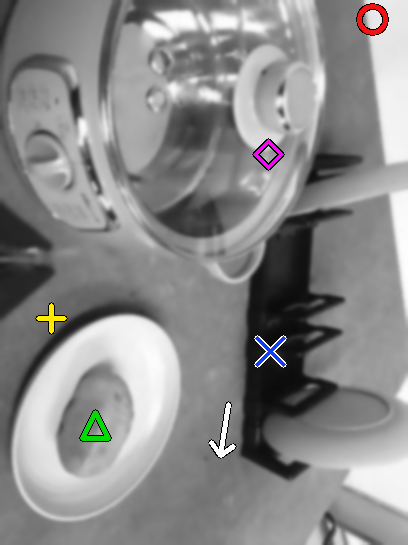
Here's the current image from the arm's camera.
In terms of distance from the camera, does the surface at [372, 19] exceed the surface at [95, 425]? Yes
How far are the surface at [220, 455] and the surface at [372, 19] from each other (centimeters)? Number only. 64.5
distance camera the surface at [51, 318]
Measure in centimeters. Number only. 50.7
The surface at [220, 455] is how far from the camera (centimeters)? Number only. 75.6
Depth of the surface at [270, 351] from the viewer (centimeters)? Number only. 75.4
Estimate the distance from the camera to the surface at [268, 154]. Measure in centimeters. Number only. 50.6
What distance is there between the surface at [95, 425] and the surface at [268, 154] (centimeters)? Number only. 28.6
